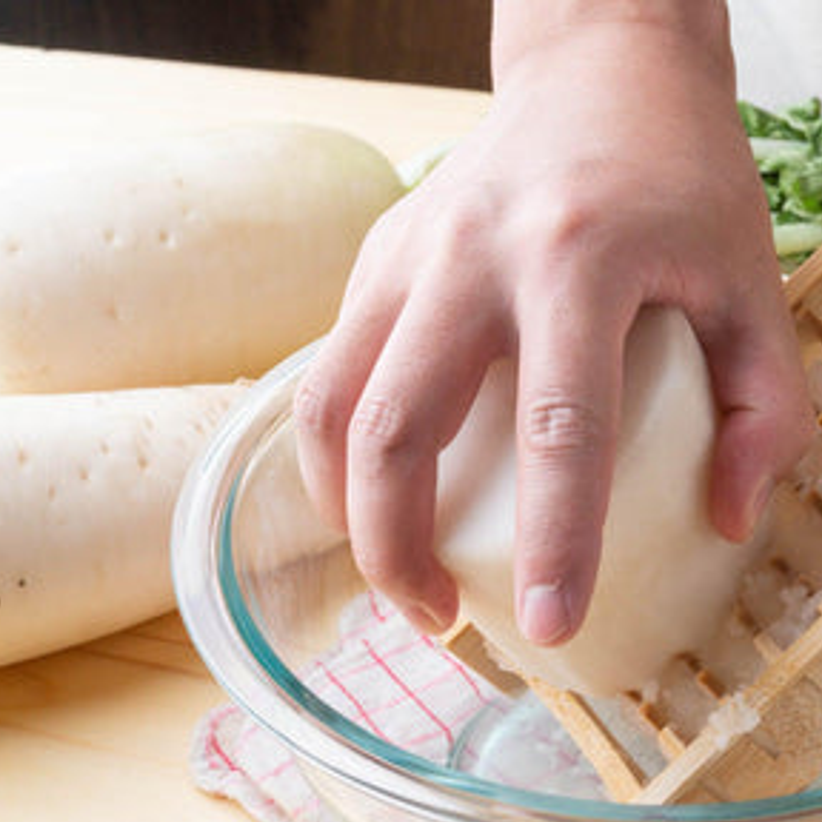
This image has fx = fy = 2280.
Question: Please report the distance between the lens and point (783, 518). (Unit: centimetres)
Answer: Its depth is about 63.5 cm.

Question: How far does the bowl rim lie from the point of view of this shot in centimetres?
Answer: 54.2 cm from the camera.

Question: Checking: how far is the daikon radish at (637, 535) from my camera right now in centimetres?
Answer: That's 58.6 cm.

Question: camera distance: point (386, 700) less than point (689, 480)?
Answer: No.

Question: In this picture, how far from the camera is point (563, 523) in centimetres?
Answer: Depth: 54.3 cm.

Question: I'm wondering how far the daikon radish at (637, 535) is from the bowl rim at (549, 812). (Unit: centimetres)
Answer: Straight line: 8.1 cm.

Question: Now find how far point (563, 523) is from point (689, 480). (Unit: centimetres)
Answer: Estimated: 5.7 cm.

